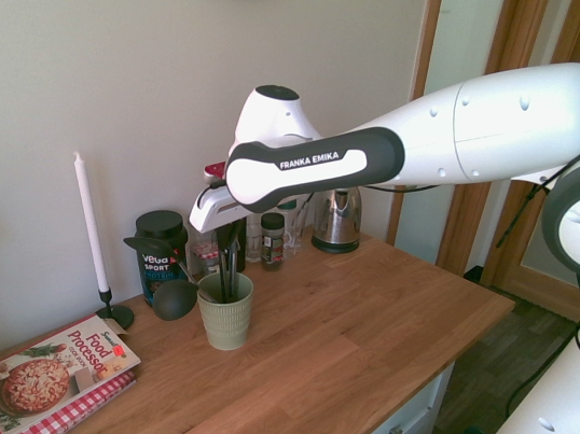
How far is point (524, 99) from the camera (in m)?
0.39
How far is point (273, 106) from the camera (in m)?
0.63
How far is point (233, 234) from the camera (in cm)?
85.3
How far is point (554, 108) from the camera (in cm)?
37.5
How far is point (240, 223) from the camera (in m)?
0.84
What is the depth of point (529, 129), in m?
0.39
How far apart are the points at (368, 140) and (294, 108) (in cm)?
19.9
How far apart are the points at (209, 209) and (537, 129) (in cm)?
46.4
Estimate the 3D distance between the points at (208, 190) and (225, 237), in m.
0.16
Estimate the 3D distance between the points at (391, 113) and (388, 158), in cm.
5.9
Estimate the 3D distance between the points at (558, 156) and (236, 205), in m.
0.48
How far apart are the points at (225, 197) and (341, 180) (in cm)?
26.8
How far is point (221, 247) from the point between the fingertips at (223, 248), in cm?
1.4
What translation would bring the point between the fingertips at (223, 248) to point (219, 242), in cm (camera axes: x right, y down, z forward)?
-0.8, -1.1, -1.5
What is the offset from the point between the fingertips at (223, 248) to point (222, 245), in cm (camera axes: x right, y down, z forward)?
-0.2, -0.6, -2.2
